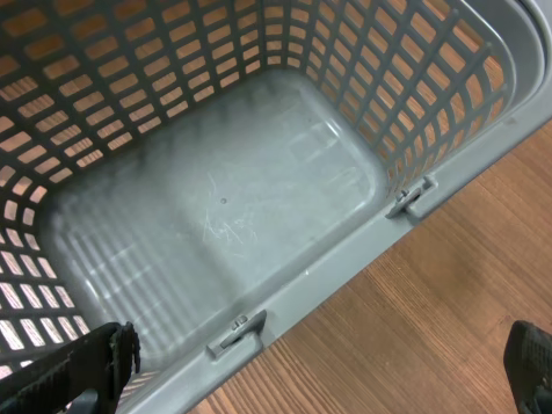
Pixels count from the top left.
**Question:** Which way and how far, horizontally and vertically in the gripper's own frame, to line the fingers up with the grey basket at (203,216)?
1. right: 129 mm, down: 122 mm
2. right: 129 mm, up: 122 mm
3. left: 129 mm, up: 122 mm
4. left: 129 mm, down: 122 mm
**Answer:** 4

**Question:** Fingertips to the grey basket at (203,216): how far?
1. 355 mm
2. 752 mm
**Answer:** 1

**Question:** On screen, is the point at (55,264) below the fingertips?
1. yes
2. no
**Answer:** 2

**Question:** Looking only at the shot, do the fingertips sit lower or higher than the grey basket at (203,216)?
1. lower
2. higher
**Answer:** 1

